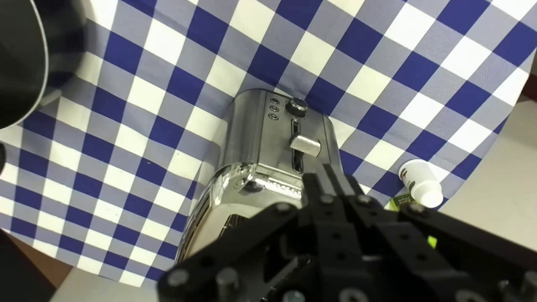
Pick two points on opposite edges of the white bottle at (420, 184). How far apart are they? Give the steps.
Actual size ≈ 4.2 cm
Edge pixels: (407, 191), (436, 177)
Apparent size = √((436 − 407)² + (191 − 177)²) = 32 px
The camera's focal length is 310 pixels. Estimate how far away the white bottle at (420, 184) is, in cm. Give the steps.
Depth = focal length × actual size ÷ apparent size = 310 × 4.2 ÷ 32 = 40.7 cm
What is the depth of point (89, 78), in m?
0.410
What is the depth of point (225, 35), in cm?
37.6
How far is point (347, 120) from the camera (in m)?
0.428
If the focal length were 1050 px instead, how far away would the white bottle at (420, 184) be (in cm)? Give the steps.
Depth = focal length × actual size ÷ apparent size = 1050 × 4.2 ÷ 32 = 137.8 cm
